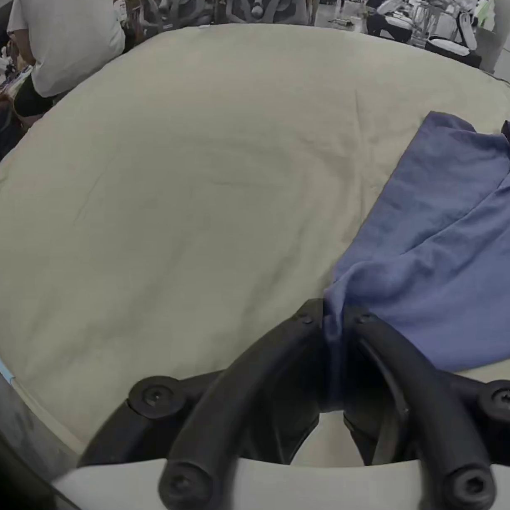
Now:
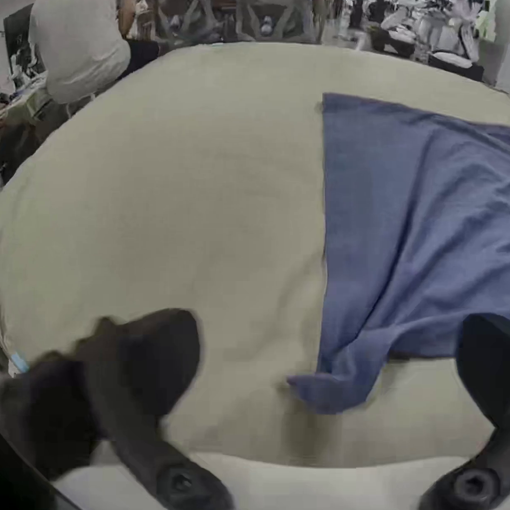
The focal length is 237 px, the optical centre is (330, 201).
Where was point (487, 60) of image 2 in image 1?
[485, 49]
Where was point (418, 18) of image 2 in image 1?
[415, 5]
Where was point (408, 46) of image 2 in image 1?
[405, 31]
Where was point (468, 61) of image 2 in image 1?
[466, 49]
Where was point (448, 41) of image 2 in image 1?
[445, 28]
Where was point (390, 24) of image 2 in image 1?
[386, 9]
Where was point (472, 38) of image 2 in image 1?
[470, 25]
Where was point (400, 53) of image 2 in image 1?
[397, 38]
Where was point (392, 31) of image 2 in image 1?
[389, 16]
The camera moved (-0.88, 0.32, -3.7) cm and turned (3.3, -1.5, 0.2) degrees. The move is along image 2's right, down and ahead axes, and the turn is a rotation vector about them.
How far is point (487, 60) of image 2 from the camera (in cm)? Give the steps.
Match in image 1: (485, 49)
Lens distortion: too large to triangulate
Estimated depth ≈ 252.5 cm
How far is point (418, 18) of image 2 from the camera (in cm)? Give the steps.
Match in image 1: (415, 5)
Lens distortion: too large to triangulate
Estimated depth ≈ 300.4 cm
